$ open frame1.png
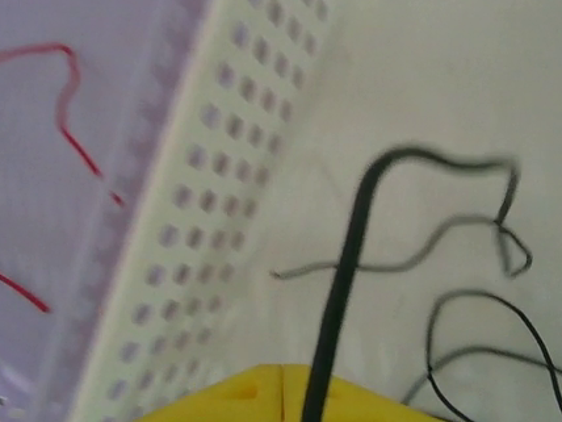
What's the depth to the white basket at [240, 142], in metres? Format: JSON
{"result_m": 0.201}
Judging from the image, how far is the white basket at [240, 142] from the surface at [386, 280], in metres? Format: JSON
{"result_m": 0.082}
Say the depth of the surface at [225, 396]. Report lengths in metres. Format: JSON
{"result_m": 0.079}
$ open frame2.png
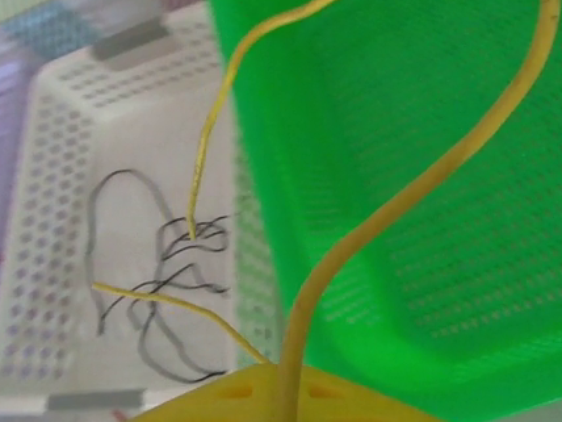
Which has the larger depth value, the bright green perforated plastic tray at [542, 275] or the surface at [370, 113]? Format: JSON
{"result": "surface at [370, 113]"}
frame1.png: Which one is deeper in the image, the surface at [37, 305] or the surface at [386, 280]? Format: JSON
{"result": "surface at [37, 305]"}
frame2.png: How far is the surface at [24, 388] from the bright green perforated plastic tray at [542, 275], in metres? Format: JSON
{"result_m": 0.373}
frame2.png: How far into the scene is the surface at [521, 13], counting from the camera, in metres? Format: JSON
{"result_m": 0.370}
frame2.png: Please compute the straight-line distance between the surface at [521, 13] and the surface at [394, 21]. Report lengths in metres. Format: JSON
{"result_m": 0.094}
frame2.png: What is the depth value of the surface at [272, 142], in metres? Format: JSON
{"result_m": 0.316}
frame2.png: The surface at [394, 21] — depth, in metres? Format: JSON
{"result_m": 0.413}
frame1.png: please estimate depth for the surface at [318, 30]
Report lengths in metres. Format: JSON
{"result_m": 0.221}
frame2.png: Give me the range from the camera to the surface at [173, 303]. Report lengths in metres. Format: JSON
{"result_m": 0.415}
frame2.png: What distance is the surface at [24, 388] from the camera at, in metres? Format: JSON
{"result_m": 0.389}
